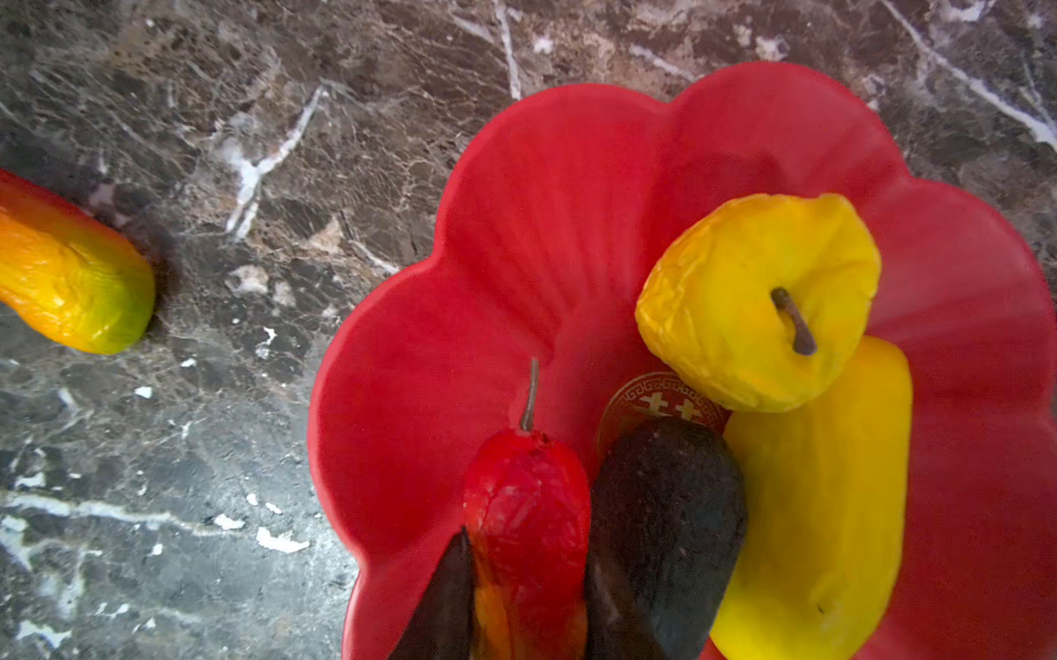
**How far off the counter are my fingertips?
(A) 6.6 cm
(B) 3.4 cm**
A

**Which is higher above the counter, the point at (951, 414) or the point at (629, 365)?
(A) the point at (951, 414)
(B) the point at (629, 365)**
A

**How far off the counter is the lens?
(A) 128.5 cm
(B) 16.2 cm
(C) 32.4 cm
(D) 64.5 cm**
B

